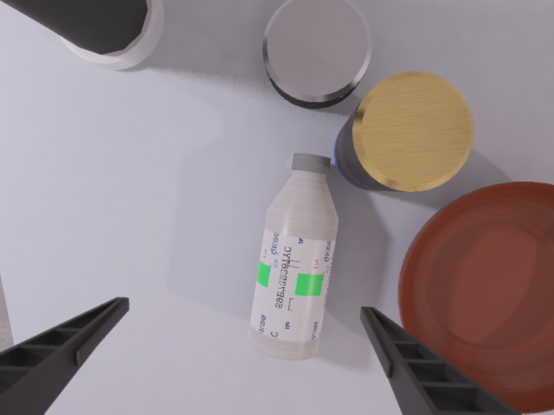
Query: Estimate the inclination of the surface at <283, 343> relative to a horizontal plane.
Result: about 1°
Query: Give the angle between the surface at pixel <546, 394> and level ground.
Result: about 72°
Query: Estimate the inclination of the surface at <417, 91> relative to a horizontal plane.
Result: about 0°
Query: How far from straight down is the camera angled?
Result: about 4°
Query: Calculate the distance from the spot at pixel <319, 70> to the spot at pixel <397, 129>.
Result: about 11.1 cm
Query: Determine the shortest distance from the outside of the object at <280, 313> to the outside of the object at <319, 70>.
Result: about 4.1 cm
